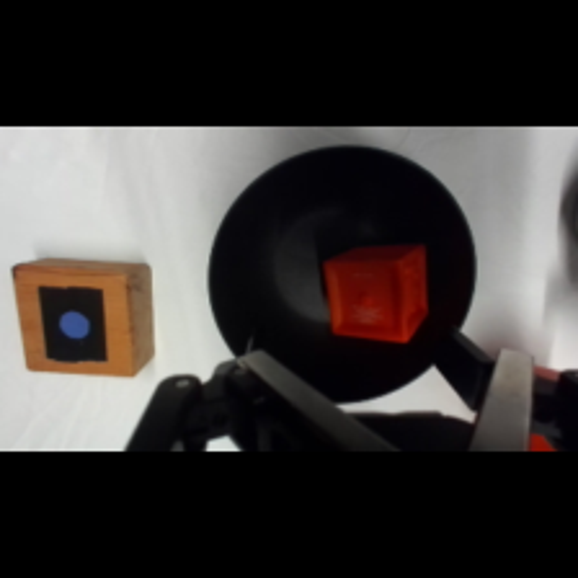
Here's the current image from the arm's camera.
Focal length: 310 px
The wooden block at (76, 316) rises 38 mm from the table.
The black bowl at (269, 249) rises 60 mm from the table.
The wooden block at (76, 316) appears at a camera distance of 240 mm.
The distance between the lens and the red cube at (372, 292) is 211 mm.
